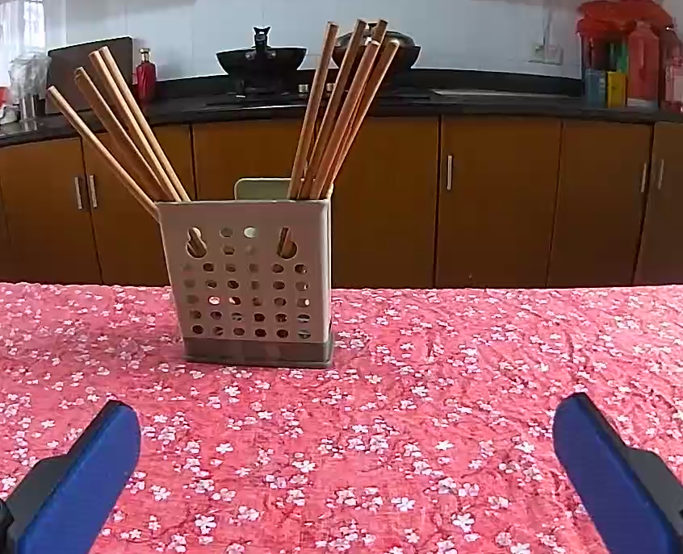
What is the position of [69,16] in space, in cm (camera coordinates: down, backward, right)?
(-111.5, -170.6, -118.7)

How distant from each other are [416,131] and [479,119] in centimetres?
19.9

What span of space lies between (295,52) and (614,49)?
130.7cm

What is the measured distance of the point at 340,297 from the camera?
518 millimetres

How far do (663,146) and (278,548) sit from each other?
5.833 ft

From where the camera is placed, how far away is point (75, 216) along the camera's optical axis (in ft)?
4.854

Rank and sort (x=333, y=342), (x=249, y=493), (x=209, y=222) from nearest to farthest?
(x=249, y=493), (x=209, y=222), (x=333, y=342)

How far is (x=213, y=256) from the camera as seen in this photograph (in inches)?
14.38

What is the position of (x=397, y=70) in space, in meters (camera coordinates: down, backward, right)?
(-0.700, -1.584, 0.190)

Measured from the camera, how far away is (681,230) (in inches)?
61.80

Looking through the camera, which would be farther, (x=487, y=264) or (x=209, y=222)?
(x=487, y=264)

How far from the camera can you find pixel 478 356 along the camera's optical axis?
0.413 metres

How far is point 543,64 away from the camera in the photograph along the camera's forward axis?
185.8cm

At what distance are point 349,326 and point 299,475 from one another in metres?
0.196

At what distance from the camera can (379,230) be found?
1548 mm

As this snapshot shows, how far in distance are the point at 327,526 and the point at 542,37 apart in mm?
2117

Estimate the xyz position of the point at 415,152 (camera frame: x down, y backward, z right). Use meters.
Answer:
(-0.374, -1.452, 0.221)

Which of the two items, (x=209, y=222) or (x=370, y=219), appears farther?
(x=370, y=219)

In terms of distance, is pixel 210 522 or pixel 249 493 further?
pixel 249 493

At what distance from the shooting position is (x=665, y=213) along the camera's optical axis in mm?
1540

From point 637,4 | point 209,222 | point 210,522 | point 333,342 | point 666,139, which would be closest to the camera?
point 210,522

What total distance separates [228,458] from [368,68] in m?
0.261

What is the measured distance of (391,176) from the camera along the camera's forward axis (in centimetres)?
147.9
